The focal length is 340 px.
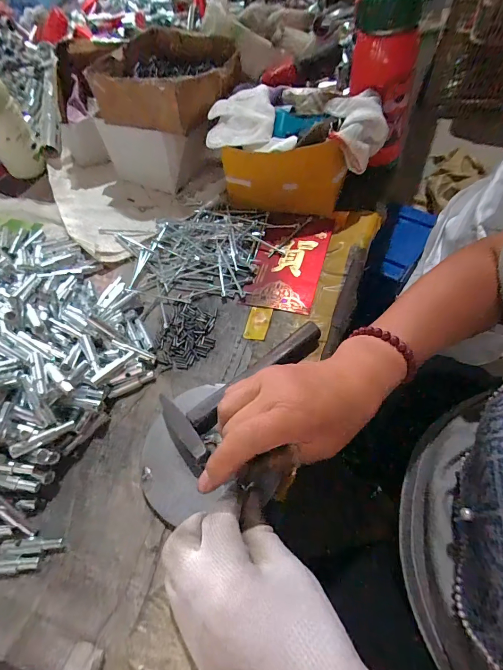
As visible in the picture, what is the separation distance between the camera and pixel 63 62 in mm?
548

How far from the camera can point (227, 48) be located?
509mm

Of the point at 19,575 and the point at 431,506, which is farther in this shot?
the point at 431,506

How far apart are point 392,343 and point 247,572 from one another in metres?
0.200

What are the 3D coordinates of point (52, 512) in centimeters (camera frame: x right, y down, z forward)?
(-17.2, 15.4, 29.6)

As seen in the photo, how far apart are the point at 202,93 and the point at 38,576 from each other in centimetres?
53.5

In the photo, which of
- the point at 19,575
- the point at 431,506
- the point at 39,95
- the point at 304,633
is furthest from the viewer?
the point at 39,95

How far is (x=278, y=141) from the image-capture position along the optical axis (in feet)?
1.345

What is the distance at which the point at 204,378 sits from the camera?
0.355 m

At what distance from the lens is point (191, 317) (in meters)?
0.398

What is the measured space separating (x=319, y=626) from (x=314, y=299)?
0.291m

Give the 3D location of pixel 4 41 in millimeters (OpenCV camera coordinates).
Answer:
(-560, -666, 772)

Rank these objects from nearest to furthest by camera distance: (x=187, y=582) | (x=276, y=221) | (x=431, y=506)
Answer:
(x=187, y=582) → (x=431, y=506) → (x=276, y=221)

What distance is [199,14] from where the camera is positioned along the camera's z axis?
31.87 inches

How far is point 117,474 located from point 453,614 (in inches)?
12.44

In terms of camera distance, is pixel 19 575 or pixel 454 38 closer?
pixel 19 575

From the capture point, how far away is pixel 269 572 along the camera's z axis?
0.211 meters

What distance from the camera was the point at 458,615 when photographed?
286 millimetres

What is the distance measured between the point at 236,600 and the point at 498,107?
7.886 feet

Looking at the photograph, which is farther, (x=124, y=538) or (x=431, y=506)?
(x=431, y=506)

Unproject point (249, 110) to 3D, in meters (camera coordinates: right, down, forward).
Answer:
(-0.002, -0.286, 0.432)

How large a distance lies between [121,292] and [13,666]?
1.115 feet

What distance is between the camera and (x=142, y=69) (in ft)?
1.660
